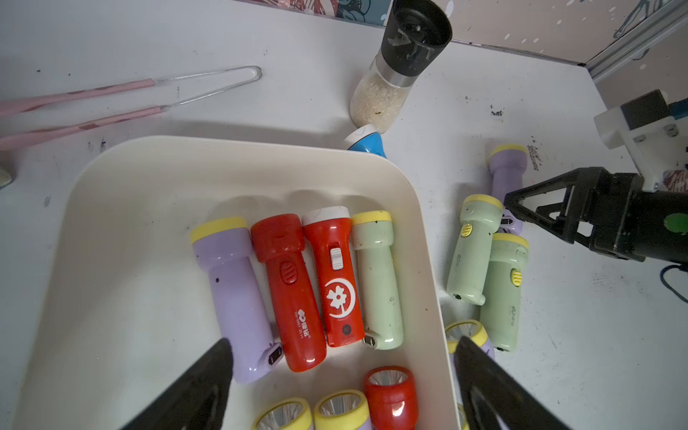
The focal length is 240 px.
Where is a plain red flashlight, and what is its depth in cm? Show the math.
Location: (288, 294)
Endpoints: (271, 298), (312, 287)
Span in pixels = sqrt((312 - 271)^2 + (298 - 287)^2) = 42 px
Physical span ≈ 3.4 cm
Depth = focal length * physical span / span in pixels = 240 * 3.4 / 42 = 19.4 cm
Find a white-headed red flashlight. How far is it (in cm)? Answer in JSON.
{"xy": [336, 282], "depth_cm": 21.5}
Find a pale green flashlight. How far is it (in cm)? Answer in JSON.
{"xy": [378, 282], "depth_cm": 22.7}
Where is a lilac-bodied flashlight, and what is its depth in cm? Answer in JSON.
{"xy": [232, 298], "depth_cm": 18.9}
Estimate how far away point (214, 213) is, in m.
0.237
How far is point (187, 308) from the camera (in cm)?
20.8
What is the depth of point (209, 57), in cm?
29.2
